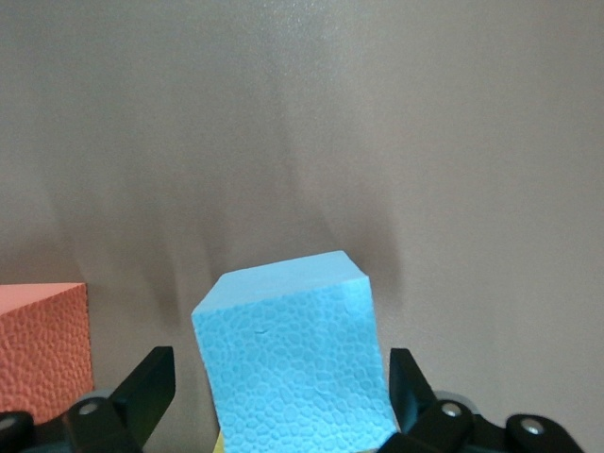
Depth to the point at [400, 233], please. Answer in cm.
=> ~17.9 centimetres
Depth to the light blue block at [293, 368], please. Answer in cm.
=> ~11.4 centimetres
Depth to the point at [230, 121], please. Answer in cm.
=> ~17.1 centimetres
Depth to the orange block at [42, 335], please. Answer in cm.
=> ~14.8 centimetres
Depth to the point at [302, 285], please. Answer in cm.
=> ~12.0 centimetres
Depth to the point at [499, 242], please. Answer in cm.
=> ~18.0 centimetres
